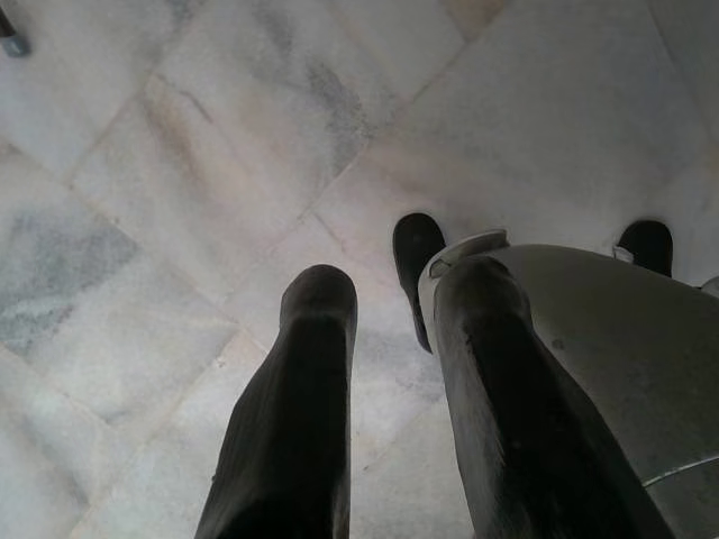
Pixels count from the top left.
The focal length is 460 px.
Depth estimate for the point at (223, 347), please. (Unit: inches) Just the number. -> 23.8
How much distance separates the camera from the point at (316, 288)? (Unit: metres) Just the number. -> 0.090
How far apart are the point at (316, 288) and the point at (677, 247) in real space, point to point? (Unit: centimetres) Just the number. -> 59.9
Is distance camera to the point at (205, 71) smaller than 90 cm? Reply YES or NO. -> YES
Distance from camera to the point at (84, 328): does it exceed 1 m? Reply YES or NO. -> NO
